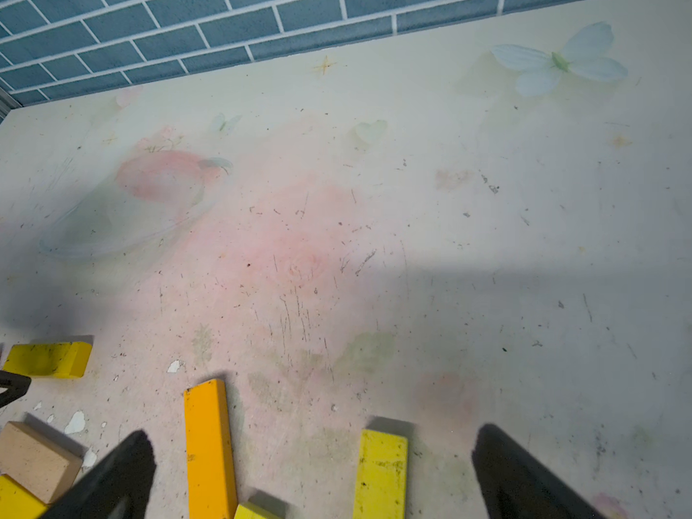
Question: How should I move, left or right, to get my gripper in line with the yellow plank near [62, 359]?
Answer: Left.

Question: vertical gripper-frame offset to the tan block near [42, 467]? Use centimetres. Roughly is fine.
Answer: Down 18 centimetres.

Question: How far am I from the yellow block near [211, 479], measured at the fingertips? Use centimetres. Roughly is fine.
Answer: ~18 centimetres.

